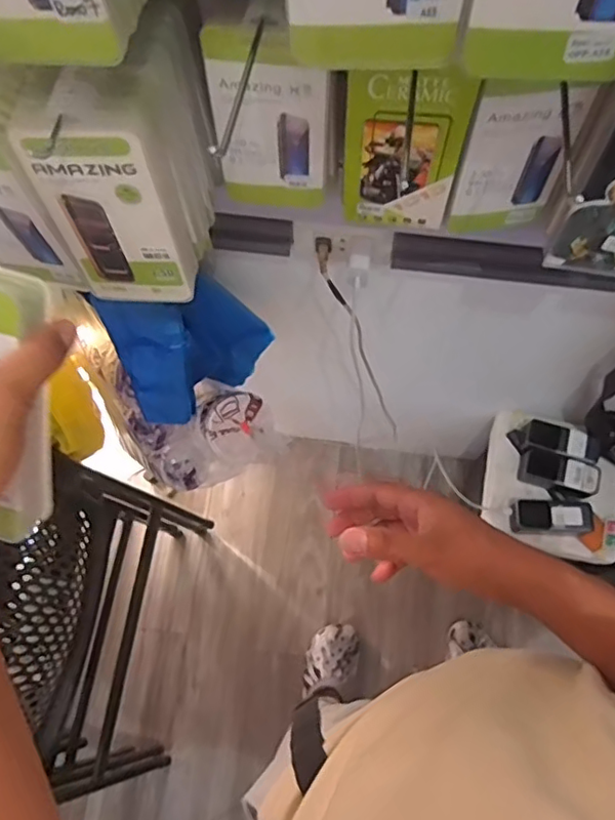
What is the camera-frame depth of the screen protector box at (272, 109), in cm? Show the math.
Edge pixels: (265, 24), (293, 208)
True size across the view ~ 14.7 cm
Apparent size = sqrt((293 - 265)**2 + (208 - 24)**2) = 186 px
Focal length ~ 590 px
Distance from the camera = focal length * true size / apparent size = 590 * 14.7 / 186 = 46.6 cm
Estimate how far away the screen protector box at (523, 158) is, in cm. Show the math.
Edge pixels: (447, 229), (599, 87)
True size across the view ~ 16.5 cm
Apparent size = sqrt((599 - 447)**2 + (229 - 87)**2) = 208 px
Distance from the camera = focal length * true size / apparent size = 590 * 16.5 / 208 = 46.8 cm
